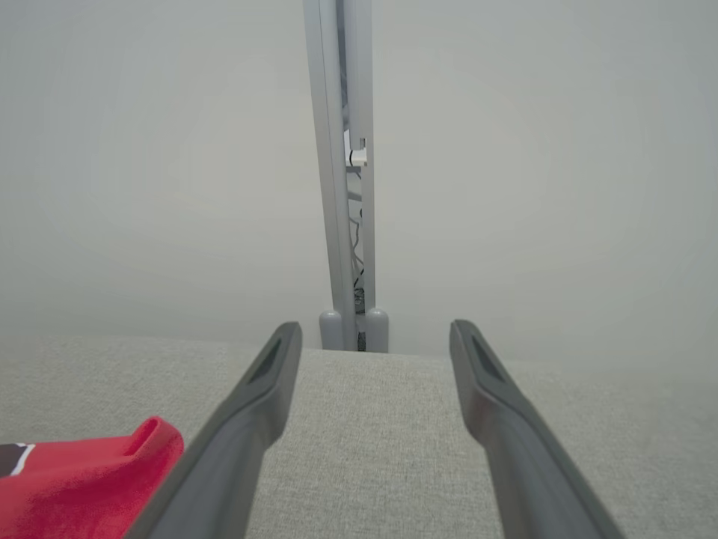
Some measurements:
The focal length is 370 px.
Measure the point at x=550, y=379 to the point at x=654, y=294, straight line. Give it in centimeters. Answer: 35.3 cm
In this picture, how far from the camera is the point at x=420, y=34 in centimeters? Answer: 44.4 cm
What's the distance from my viewpoint to the point at x=654, y=294 in centimeters? Answer: 50.8 cm
